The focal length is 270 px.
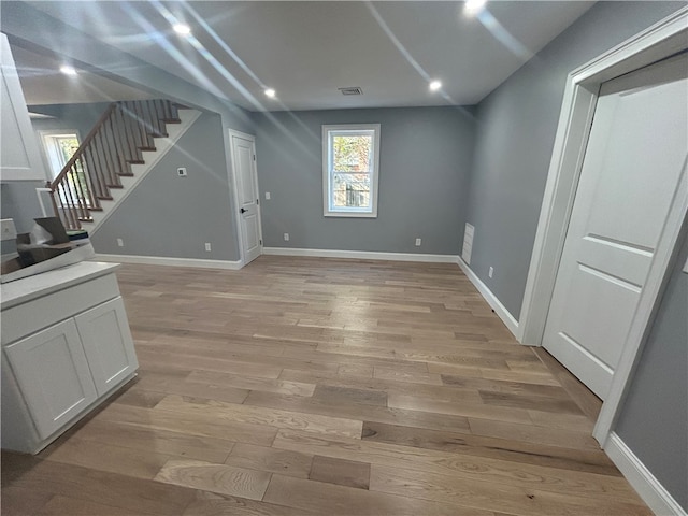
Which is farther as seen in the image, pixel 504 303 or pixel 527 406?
pixel 504 303

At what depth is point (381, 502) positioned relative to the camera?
1200mm

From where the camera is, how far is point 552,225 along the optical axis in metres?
2.07

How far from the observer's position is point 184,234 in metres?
4.34

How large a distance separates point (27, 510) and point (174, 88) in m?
3.44

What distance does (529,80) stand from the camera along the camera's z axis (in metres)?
2.43

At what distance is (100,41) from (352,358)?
329cm

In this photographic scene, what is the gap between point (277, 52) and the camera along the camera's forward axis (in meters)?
2.35

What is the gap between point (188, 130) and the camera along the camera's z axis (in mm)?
3883

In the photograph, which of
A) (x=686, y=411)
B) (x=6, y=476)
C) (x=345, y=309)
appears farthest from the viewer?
(x=345, y=309)

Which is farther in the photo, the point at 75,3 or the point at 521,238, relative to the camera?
the point at 521,238

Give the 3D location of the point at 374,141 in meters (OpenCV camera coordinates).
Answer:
(0.51, -1.93, 4.40)

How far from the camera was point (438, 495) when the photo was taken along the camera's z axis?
1233 mm

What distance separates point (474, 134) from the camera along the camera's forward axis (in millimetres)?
4109

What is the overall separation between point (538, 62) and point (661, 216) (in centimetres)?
172

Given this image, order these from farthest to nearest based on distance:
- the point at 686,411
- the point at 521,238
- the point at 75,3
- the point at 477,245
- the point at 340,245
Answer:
the point at 340,245
the point at 477,245
the point at 521,238
the point at 75,3
the point at 686,411

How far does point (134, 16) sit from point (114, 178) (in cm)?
370

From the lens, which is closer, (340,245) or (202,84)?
(202,84)

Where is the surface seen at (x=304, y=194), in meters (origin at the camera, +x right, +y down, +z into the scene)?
(-0.71, -1.15, 4.78)

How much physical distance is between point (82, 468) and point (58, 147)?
6.94m

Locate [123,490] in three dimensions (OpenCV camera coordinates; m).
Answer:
(-1.03, 1.09, 1.24)

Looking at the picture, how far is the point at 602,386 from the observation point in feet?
5.72

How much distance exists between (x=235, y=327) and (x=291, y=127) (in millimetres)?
3452
